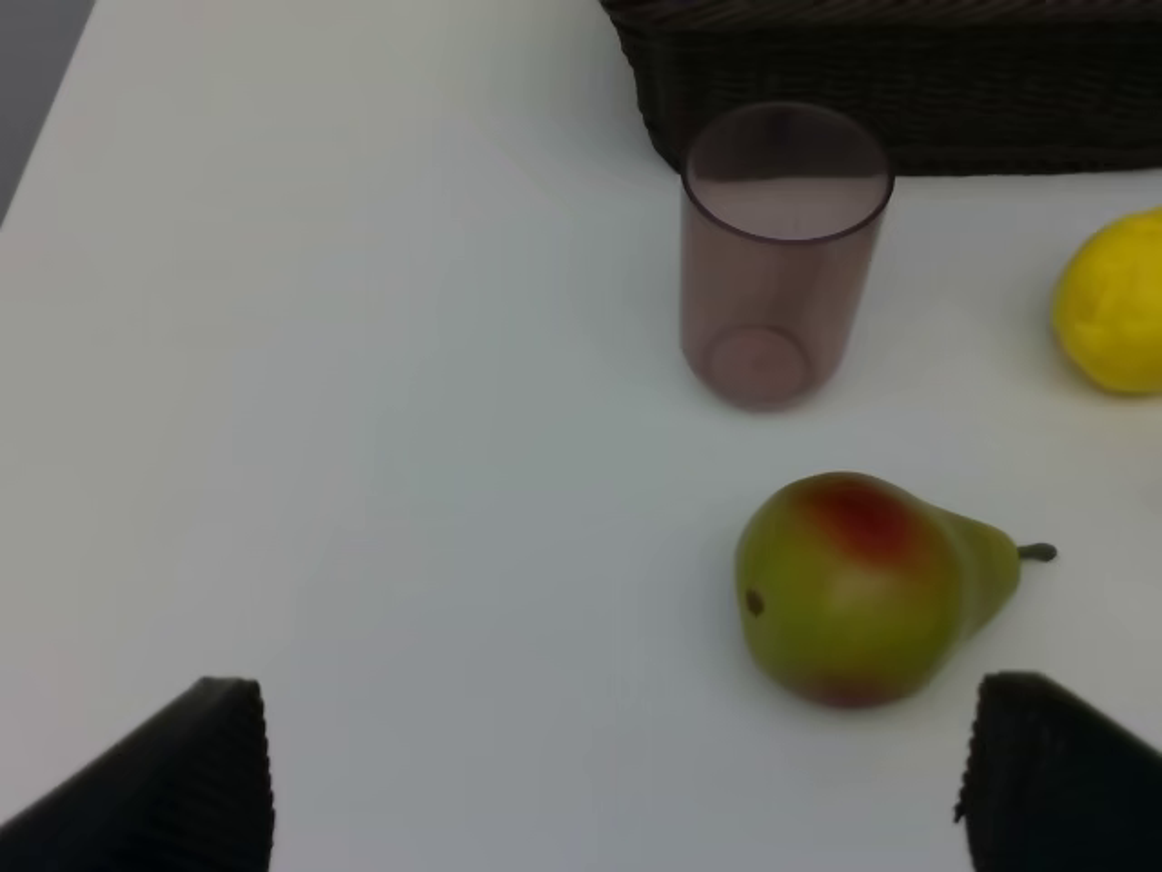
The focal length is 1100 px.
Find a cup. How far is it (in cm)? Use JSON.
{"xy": [781, 251], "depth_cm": 30.1}
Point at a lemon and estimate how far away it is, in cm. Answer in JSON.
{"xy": [1117, 300], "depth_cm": 34.6}
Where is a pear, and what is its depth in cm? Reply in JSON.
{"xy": [863, 585], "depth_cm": 27.7}
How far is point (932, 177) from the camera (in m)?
0.43
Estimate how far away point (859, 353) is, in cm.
38.6
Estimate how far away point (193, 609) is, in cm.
33.6
